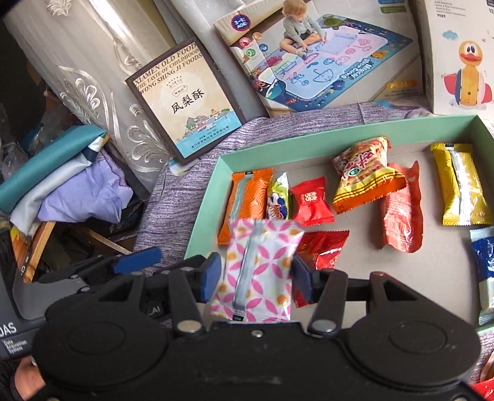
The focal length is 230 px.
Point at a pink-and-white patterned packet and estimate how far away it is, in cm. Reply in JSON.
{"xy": [254, 290], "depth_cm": 12.4}
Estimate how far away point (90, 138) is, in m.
0.308
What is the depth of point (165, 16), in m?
0.337
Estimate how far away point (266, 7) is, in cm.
24.9
